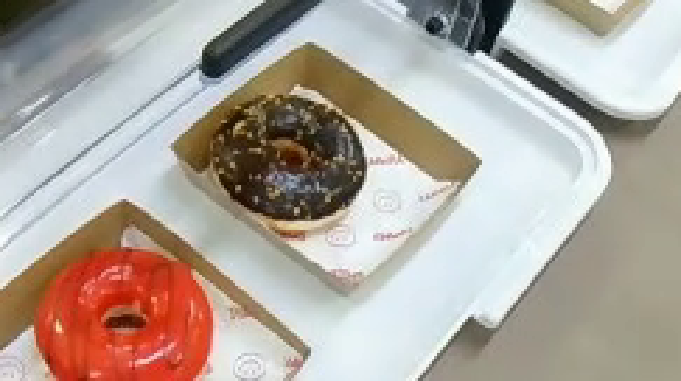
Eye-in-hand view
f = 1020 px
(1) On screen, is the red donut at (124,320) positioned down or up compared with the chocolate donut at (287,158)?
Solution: down
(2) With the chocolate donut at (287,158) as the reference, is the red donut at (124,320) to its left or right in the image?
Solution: left
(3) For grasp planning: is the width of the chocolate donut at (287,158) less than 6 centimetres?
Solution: no
